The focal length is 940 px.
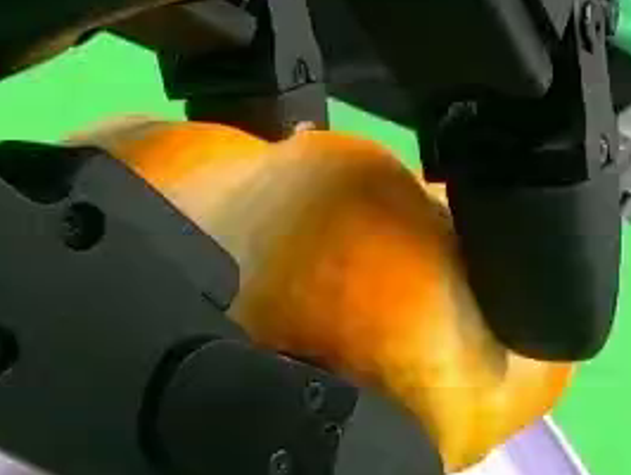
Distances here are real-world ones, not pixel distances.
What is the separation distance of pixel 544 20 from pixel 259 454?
64 millimetres

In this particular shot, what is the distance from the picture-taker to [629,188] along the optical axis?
3.352 ft

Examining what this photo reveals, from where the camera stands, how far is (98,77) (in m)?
0.415

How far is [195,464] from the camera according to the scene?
11.3 centimetres

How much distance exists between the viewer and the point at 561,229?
131mm

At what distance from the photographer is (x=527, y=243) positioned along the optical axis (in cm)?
13.2

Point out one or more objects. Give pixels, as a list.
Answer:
- bread (349,276)

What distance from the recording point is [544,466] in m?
0.264

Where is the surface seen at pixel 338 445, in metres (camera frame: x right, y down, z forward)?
(0.003, 0.027, 0.125)

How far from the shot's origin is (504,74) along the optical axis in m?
0.118

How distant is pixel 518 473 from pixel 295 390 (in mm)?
165

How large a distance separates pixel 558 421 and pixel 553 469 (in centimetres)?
7.1

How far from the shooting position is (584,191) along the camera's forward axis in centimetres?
12.8

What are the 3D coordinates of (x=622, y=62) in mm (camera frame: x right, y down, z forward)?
(321, -183, 940)
